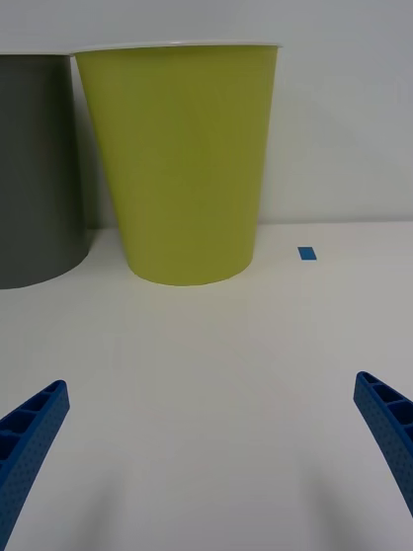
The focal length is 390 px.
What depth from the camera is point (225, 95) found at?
0.329 m

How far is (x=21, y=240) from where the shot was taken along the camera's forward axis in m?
0.410

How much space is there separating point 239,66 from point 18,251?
288mm

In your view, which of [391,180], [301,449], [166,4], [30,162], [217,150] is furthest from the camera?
[391,180]

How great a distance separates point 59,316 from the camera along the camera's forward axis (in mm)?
382

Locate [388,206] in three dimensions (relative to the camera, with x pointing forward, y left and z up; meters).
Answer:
(0.576, -0.274, 0.103)

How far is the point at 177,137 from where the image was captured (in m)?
0.341

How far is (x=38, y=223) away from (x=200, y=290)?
7.35 inches

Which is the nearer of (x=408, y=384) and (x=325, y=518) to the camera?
(x=325, y=518)

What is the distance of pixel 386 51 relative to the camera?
47.4 centimetres

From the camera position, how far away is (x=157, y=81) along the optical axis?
314 millimetres

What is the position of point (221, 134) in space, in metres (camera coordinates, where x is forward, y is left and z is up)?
(0.348, -0.014, 0.127)

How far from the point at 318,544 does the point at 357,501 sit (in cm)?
3.5

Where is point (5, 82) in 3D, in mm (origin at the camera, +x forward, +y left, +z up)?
(337, 175, 168)

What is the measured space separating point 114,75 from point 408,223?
46.1 centimetres

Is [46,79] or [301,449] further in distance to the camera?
[46,79]

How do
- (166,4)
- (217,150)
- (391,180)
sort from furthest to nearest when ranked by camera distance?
(391,180)
(166,4)
(217,150)

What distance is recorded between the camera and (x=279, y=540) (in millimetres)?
196

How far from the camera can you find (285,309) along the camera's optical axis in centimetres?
38.2

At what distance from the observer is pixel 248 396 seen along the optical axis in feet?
0.928

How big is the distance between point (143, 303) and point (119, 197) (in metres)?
0.113

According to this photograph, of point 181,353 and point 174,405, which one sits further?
point 181,353

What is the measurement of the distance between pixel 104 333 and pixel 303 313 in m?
0.189
